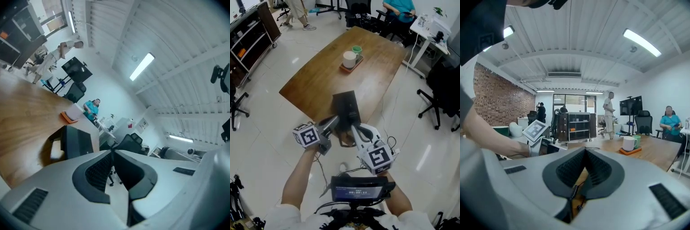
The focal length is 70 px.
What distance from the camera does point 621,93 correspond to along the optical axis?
3.058m

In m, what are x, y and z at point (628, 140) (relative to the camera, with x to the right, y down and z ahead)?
(0.349, 0.173, 0.352)

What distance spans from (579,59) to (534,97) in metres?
4.112

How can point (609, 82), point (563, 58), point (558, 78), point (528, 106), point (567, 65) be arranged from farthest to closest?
point (528, 106), point (609, 82), point (558, 78), point (567, 65), point (563, 58)

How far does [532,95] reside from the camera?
4295 millimetres

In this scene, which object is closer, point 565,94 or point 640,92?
point 640,92

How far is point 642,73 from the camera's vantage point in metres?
1.653

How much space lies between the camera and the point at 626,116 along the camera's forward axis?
2801mm

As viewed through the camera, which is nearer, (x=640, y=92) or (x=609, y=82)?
(x=640, y=92)

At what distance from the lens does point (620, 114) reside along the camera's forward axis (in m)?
3.114

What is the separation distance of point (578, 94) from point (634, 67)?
10.632 ft

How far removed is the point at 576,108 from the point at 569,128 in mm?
2322

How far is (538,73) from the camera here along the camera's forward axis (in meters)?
2.636

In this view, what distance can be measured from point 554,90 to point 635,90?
4.505m

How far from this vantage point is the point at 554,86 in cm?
397.3

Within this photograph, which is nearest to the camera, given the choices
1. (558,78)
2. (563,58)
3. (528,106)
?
(563,58)

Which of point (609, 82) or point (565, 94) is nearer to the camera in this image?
point (609, 82)

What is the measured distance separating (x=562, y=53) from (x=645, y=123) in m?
2.922

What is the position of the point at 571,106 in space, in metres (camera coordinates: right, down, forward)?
(-0.244, -0.519, 4.249)

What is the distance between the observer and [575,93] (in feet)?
13.832

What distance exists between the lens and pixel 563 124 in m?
1.976

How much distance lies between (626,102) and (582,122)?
235.5cm

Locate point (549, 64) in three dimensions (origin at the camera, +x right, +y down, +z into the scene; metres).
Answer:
(-1.000, -1.861, 2.153)
